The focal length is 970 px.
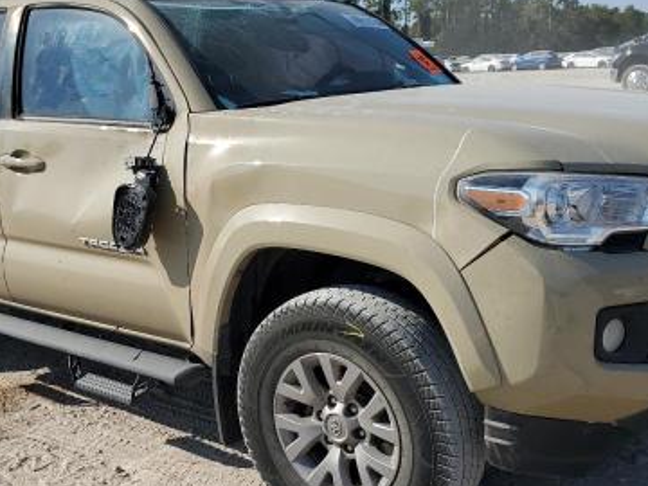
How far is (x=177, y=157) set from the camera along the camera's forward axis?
3.52 metres

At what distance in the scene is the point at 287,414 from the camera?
330cm

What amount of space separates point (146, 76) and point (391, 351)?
5.09 feet

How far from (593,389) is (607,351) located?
0.37ft

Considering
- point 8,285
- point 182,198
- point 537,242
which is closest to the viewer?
point 537,242

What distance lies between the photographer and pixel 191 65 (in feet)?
12.1

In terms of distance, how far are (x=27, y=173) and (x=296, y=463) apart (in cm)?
174

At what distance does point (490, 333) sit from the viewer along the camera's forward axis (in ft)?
9.08

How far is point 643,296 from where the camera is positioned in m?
2.71

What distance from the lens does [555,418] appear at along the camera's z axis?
2.84 meters

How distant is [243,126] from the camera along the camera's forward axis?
337cm

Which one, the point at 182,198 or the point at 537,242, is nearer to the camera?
the point at 537,242

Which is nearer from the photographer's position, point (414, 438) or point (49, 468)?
point (414, 438)

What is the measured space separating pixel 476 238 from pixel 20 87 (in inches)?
95.1

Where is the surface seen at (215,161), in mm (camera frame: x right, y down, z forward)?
(-381, -286, 3398)

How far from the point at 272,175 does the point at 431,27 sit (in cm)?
431

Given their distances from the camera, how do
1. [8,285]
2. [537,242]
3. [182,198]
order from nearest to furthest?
[537,242], [182,198], [8,285]

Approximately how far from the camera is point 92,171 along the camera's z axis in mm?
3812

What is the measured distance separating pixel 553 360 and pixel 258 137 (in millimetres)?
1259

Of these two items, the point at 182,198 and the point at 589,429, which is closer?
the point at 589,429

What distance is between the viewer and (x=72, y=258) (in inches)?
156

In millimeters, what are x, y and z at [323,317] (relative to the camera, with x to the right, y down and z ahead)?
(-3, 239, 3109)

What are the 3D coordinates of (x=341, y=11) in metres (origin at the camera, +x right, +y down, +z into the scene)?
(0.08, -1.11, 4.72)
